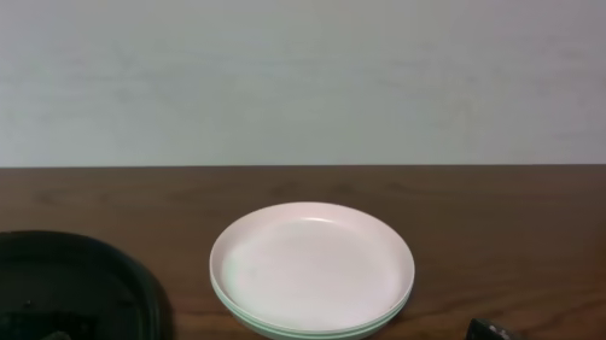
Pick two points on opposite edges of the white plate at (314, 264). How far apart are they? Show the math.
Real span ≈ 18.4 cm
Edge pixels: (210, 268), (413, 268)
Span in pixels = 413 − 210 = 203 px
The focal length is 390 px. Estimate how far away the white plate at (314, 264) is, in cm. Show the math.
Depth = focal length × real span ÷ span in pixels = 390 × 18.4 ÷ 203 = 35.3 cm
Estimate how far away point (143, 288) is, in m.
0.349
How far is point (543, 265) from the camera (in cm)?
38.9
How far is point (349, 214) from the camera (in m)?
0.418
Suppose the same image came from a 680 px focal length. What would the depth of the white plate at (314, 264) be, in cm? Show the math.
Depth = focal length × real span ÷ span in pixels = 680 × 18.4 ÷ 203 = 61.6 cm
